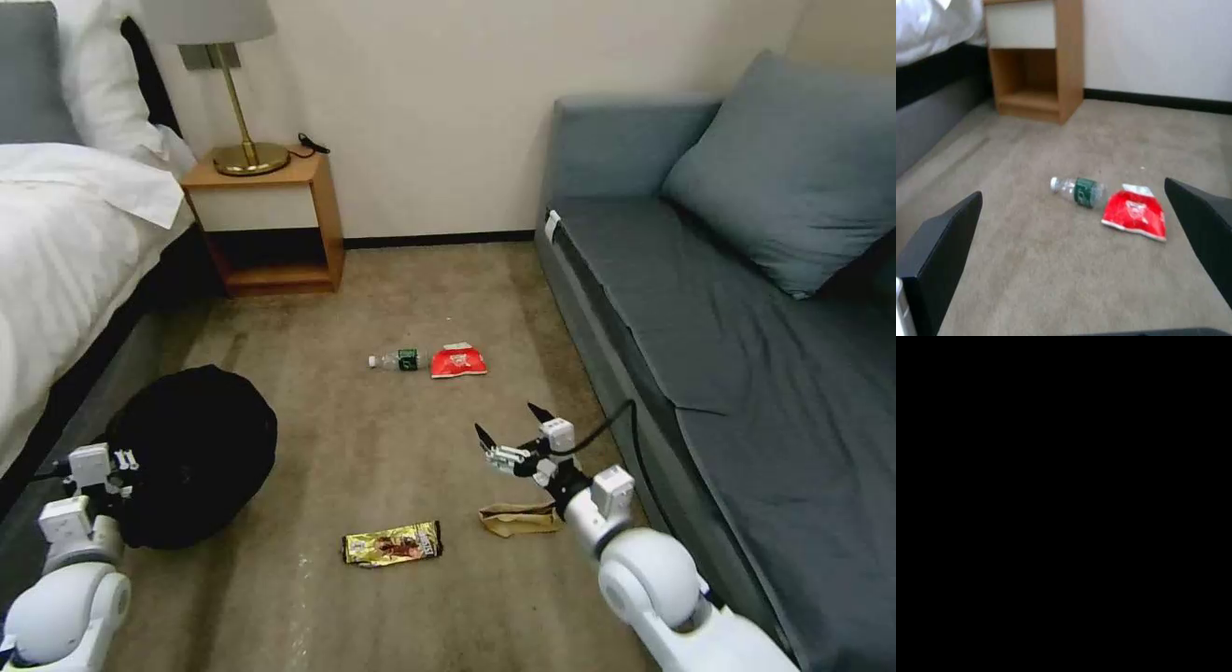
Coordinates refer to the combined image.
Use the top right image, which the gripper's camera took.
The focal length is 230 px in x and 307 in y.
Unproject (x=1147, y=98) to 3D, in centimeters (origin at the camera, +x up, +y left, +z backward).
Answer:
(27.6, -43.9, -122.5)

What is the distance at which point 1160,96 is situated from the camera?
3.942 feet

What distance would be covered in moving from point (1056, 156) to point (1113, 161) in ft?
0.730

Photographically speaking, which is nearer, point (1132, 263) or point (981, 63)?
point (1132, 263)

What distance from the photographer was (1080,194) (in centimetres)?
68.6

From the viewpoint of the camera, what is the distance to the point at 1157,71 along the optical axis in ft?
3.820

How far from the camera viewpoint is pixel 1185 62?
1.100 metres

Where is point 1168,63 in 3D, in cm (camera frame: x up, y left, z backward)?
(38.0, -50.6, -113.2)

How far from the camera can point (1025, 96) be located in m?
1.267

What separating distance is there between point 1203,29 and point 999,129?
0.992 meters

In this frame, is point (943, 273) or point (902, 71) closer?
point (943, 273)

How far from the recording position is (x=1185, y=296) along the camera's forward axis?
0.495m

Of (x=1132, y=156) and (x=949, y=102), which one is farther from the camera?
(x=949, y=102)

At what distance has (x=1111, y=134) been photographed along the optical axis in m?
1.035

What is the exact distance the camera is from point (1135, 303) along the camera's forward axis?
48.7cm

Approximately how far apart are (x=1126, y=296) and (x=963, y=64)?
1052 millimetres

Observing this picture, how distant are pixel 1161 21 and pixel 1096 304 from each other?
101.2 centimetres

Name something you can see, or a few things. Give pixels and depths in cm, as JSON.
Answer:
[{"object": "bottle", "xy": [1076, 190], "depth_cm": 69.0}]
